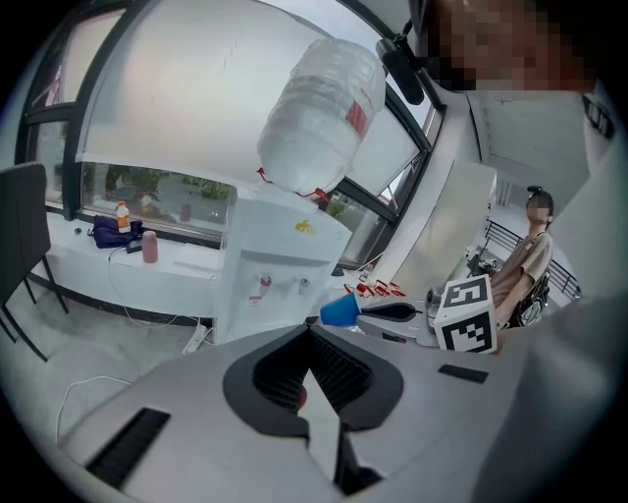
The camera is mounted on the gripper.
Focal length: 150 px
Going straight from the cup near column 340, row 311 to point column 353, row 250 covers 54.6 inches.
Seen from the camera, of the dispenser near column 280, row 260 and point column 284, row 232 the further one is the dispenser near column 280, row 260.
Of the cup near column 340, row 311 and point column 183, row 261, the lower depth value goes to the cup near column 340, row 311.
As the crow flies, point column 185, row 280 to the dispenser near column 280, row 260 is 21.1 inches.
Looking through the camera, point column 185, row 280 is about 21.2 inches away.
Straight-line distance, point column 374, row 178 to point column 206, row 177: 50.1 inches.
